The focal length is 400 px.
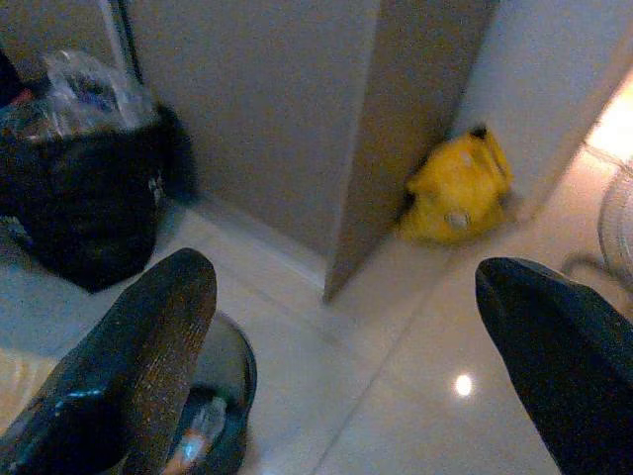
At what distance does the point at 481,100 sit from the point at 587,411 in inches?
42.62

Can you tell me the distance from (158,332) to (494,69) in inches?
42.55

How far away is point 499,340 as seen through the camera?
0.094 meters

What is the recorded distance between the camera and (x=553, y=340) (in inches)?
2.90

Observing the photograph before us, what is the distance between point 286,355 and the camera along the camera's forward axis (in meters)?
0.824

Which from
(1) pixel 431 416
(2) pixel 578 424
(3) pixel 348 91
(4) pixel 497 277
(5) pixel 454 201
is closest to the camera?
(2) pixel 578 424

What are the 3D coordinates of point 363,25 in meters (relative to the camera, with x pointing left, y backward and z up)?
(-0.064, -0.548, 0.285)

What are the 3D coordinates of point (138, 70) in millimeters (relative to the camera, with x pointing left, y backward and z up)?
(409, -918, 373)

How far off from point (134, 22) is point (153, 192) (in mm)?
357

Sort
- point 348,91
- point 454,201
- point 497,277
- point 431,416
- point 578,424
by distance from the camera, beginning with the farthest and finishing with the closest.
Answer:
point 454,201 > point 431,416 > point 348,91 > point 497,277 > point 578,424

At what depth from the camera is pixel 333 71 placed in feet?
2.033

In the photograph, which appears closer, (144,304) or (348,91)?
(144,304)

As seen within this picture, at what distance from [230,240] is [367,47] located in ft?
2.076

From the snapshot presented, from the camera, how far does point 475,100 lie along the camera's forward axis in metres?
1.023

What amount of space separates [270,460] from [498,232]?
834 mm

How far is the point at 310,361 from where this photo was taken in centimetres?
82.0

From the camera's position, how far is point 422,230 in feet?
3.293

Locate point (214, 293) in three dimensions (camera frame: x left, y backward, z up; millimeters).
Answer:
(27, -106, -16)

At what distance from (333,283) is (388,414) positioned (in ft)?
0.927

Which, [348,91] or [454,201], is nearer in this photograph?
[348,91]

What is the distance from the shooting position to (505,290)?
8.9 cm

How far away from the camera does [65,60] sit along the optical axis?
0.806 meters
